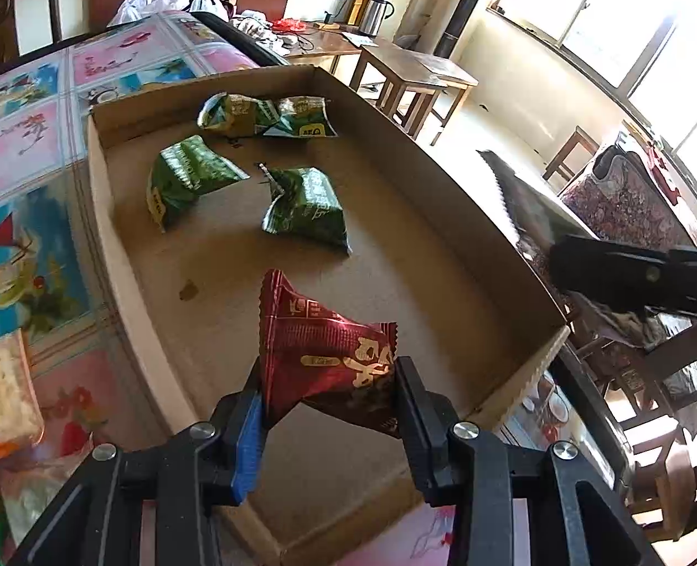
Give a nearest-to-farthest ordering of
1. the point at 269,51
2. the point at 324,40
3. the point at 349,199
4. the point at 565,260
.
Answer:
1. the point at 565,260
2. the point at 349,199
3. the point at 269,51
4. the point at 324,40

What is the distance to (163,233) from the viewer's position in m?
0.180

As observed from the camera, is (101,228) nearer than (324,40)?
Yes

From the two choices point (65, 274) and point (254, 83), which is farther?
point (254, 83)

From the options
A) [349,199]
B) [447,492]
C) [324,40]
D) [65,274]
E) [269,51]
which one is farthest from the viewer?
[324,40]

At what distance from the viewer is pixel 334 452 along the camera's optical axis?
5.84 inches

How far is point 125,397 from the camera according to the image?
133 mm

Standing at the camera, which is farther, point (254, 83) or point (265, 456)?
point (254, 83)

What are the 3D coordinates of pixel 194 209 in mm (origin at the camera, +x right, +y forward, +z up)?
(-96, 193, 46)

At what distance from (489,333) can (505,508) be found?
167mm

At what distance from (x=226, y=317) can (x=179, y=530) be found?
0.424ft

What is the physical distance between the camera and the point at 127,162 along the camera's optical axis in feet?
0.656

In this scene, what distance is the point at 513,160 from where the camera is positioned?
6.982 feet

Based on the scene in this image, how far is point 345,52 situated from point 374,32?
50.2 cm

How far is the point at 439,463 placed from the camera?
0.072m

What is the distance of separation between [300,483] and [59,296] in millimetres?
166

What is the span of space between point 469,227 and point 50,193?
304 millimetres

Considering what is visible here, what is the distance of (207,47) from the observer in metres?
0.309

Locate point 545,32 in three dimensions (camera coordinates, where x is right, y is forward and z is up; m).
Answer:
(1.628, 1.853, 2.013)

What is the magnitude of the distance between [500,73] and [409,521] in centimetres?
304.2

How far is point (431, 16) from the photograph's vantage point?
2.039 meters

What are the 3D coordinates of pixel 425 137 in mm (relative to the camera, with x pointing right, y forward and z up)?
(447, 1795, 831)

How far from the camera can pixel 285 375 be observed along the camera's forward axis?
0.324ft
